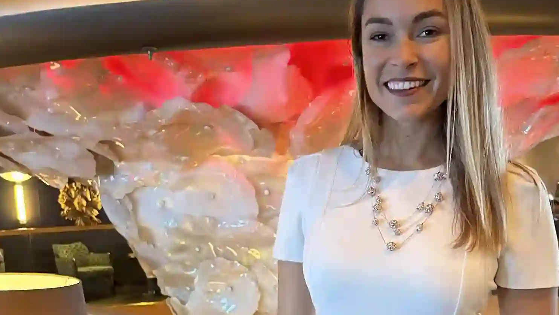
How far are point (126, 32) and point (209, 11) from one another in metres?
0.11

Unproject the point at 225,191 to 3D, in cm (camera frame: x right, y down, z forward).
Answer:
(-9, 6, 116)

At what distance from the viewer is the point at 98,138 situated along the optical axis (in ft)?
3.60

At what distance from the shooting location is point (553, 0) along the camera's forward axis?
2.59ft

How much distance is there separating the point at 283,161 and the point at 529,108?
411 mm

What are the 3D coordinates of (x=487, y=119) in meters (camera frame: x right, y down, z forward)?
(0.22, -0.04, 0.70)

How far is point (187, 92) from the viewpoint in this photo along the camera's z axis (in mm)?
992

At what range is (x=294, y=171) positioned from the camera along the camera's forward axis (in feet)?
2.66

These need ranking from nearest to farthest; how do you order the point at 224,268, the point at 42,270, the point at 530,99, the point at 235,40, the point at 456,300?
the point at 456,300 < the point at 235,40 < the point at 530,99 < the point at 224,268 < the point at 42,270

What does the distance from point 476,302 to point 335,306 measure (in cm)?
15

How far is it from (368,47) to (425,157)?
140mm

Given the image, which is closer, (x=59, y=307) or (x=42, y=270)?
(x=59, y=307)

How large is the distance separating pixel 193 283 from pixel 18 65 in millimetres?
561

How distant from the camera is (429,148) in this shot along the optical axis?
74 cm

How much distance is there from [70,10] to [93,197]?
6.15m

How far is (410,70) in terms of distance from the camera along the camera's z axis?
69 centimetres

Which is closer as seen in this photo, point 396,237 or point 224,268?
point 396,237

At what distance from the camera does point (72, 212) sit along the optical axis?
6891mm

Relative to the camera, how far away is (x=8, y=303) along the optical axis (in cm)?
108

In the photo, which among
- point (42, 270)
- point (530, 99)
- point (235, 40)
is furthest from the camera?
point (42, 270)

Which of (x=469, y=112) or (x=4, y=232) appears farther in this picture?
(x=4, y=232)

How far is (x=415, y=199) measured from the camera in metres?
0.72

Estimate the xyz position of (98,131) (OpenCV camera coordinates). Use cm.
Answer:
(-29, -4, 107)
